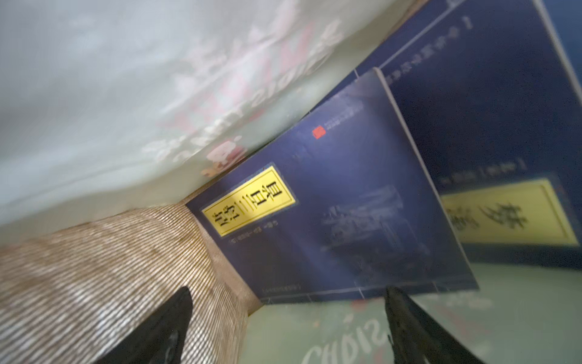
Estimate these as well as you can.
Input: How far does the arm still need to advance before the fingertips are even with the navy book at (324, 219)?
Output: 0.054 m
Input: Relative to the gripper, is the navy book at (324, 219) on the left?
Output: no
